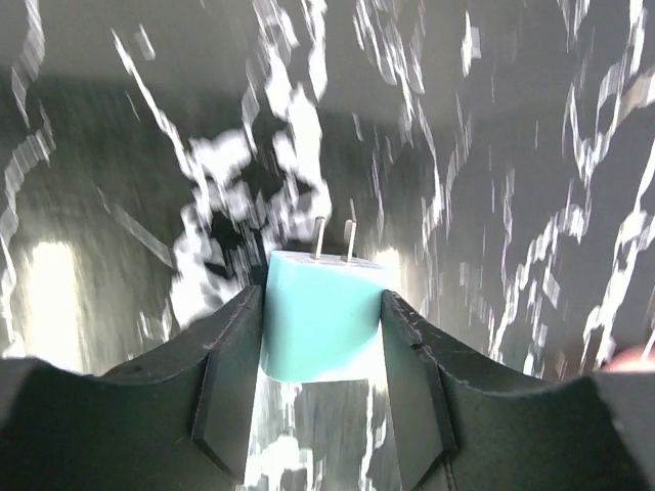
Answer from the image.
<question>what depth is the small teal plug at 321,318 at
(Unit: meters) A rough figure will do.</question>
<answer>0.13</answer>
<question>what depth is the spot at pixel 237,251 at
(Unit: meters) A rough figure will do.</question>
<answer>0.15</answer>
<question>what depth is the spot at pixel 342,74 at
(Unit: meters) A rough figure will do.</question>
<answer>0.15</answer>
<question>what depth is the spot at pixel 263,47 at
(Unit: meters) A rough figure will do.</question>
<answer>0.14</answer>
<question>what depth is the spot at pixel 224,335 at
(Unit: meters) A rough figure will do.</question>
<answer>0.10</answer>
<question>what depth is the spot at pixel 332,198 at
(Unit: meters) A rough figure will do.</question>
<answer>0.16</answer>
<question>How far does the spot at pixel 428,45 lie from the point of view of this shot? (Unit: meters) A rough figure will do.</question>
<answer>0.16</answer>
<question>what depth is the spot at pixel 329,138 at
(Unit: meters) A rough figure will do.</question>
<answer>0.16</answer>
